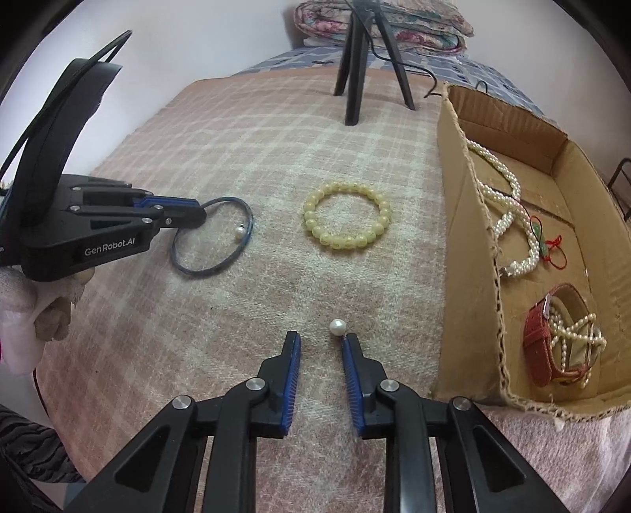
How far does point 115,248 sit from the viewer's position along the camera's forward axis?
0.093 meters

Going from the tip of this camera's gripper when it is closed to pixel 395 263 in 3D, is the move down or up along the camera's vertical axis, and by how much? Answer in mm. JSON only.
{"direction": "up", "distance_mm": 44}

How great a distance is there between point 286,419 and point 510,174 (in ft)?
0.786

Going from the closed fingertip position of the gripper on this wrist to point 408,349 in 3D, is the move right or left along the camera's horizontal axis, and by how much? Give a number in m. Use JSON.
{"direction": "right", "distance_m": 0.046}

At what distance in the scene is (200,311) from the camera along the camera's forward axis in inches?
5.42

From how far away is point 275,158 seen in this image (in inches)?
8.00

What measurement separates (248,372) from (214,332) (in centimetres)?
3.2

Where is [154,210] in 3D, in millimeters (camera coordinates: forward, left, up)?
(128, 106, 42)

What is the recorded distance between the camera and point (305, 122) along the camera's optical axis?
240mm

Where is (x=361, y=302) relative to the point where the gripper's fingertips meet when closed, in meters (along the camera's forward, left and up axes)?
(0.001, -0.023, 0.022)

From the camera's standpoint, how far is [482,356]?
2.48 inches

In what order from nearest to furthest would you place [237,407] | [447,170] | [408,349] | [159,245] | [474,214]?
[237,407]
[474,214]
[408,349]
[447,170]
[159,245]

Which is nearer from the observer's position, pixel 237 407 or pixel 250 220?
pixel 237 407

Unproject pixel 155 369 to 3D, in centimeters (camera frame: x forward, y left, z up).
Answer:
(12.2, 10.4, -6.0)

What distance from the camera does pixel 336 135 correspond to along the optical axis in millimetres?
218

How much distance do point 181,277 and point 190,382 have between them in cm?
7.3

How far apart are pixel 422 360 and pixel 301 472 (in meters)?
0.084

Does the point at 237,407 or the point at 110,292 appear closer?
the point at 237,407

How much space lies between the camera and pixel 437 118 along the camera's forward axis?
23.4cm

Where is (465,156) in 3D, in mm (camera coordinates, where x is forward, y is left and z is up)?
(97, -76, 61)

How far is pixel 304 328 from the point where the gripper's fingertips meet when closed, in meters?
0.011

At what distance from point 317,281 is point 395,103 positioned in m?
0.293

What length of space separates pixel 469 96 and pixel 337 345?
9.86 inches

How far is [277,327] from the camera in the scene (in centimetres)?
12.9

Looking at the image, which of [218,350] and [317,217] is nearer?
[218,350]

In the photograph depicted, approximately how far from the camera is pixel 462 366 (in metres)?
0.079

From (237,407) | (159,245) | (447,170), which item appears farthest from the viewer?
(159,245)
